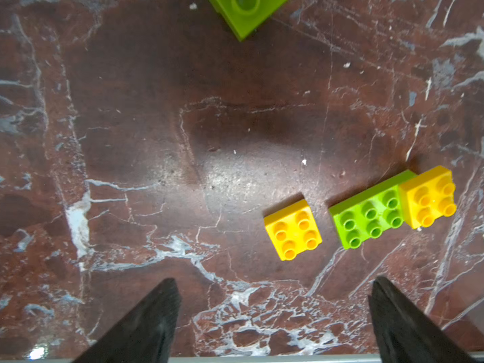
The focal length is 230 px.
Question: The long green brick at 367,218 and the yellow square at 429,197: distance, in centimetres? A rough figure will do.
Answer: Roughly 4 cm.

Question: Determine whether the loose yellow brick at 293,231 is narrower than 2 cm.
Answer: nope

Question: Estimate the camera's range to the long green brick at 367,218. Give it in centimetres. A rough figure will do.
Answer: It's about 15 cm away.

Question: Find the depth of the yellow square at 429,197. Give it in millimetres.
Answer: It's about 149 mm away.

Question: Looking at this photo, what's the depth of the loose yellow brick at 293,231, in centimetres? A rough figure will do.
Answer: Somewhere near 15 cm.

